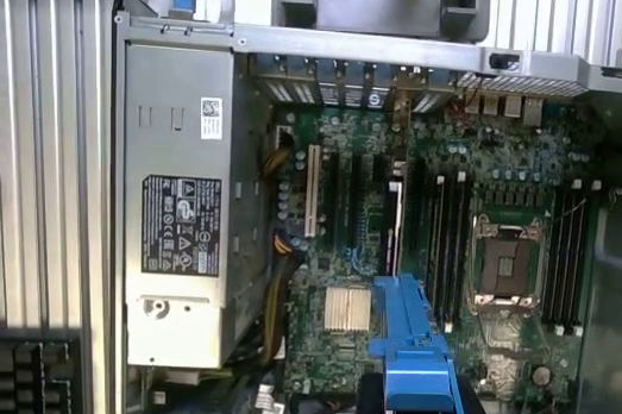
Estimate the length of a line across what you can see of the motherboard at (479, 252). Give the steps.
Real span ~ 31.0 cm
Edge pixels: (279, 239), (588, 260)
Span in pixels = sqrt((588 - 279)**2 + (260 - 239)**2) = 310 px
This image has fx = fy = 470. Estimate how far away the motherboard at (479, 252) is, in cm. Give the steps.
Depth = focal length * real span / span in pixels = 470 * 31.0 / 310 = 47.0 cm
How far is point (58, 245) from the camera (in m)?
0.469
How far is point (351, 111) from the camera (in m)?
0.450
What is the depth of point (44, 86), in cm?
44.9
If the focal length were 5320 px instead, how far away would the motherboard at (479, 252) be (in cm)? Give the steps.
Depth = focal length * real span / span in pixels = 5320 * 31.0 / 310 = 532.0 cm
